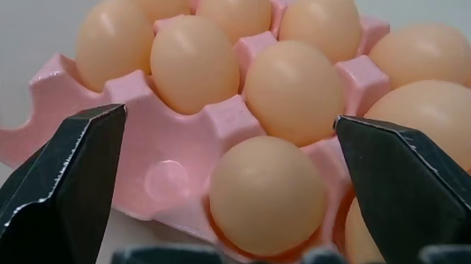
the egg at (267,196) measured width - 3.8 cm
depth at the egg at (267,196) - 10.6 cm
